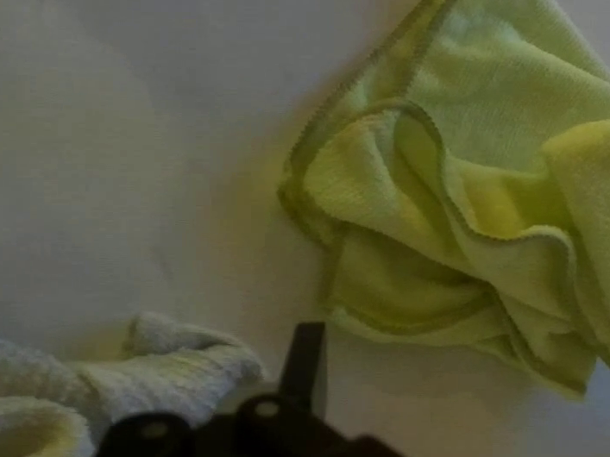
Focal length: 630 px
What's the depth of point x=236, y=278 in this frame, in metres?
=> I'd say 0.263 metres.
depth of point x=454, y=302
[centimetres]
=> 26.8 centimetres.
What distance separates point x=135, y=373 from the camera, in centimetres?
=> 21.4 centimetres, roughly.
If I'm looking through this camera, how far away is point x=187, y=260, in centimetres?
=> Close to 25.9 centimetres.
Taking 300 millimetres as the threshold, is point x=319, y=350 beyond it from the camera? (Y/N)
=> N
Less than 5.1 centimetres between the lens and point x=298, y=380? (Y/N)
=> N
